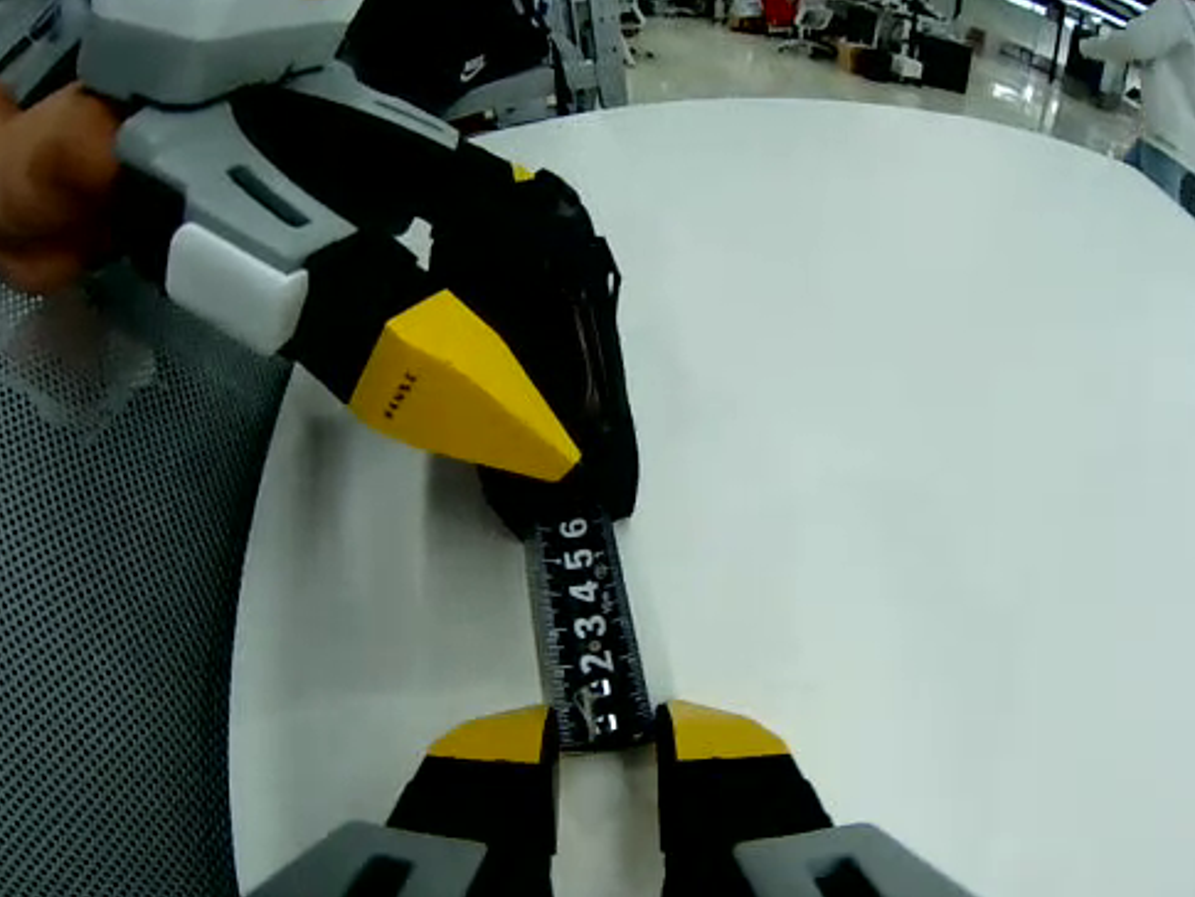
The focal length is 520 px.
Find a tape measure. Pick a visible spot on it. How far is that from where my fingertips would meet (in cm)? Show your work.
Where the fingertips would meet: at (628, 698), depth ≈ 12.5 cm
Tape measure: at (590, 659), depth ≈ 11.8 cm
Forward = object depth - fingertip depth = 11.8 - 12.5 = -0.7 cm
Right of the fingertips ≈ -1.0 cm
Down from the fingertips ≈ -1.5 cm
Distance = √(forward² + right² + down²) = √((-0.7)² + (-1.0)² + (-1.5)²) = 1.9 cm
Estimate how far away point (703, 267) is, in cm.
23.6
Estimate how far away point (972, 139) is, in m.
0.38
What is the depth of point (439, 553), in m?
0.16
